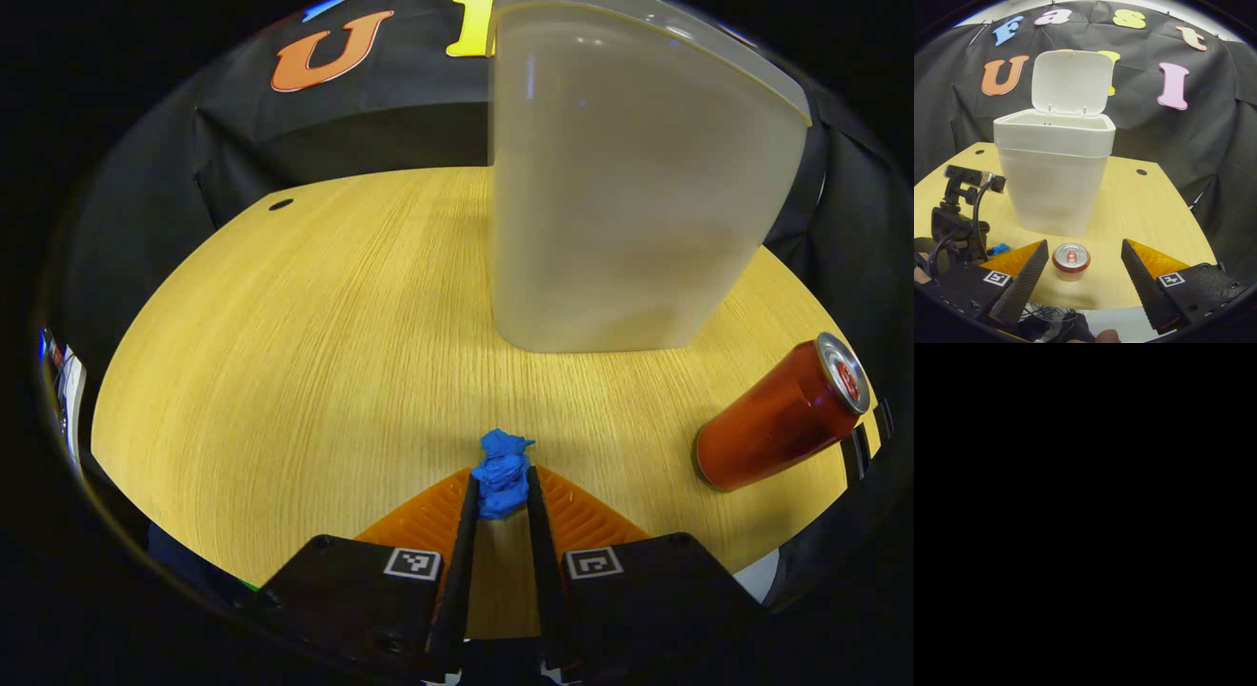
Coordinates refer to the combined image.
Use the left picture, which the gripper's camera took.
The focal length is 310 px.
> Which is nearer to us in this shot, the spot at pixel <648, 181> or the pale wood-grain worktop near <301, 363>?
the spot at pixel <648, 181>
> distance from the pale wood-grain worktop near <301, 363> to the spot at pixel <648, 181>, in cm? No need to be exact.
24 centimetres
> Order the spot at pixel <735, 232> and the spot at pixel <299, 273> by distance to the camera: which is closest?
the spot at pixel <735, 232>
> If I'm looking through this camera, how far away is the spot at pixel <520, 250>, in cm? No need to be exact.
14 centimetres
